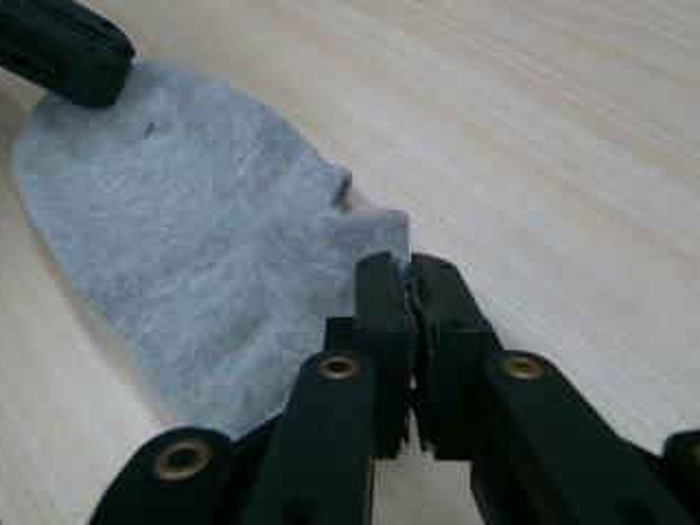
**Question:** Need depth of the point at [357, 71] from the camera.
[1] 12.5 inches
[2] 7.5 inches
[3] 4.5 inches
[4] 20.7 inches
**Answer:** 2

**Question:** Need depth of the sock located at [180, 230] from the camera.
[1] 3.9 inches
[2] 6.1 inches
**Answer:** 2

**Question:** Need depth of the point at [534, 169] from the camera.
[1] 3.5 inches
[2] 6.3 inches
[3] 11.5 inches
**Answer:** 2

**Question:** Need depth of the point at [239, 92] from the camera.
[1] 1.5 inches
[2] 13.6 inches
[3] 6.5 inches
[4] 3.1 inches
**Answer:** 3

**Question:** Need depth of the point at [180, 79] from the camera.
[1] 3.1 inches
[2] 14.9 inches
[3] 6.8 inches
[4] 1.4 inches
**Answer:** 3

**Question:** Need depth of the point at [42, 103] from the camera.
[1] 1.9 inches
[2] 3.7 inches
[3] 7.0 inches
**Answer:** 3

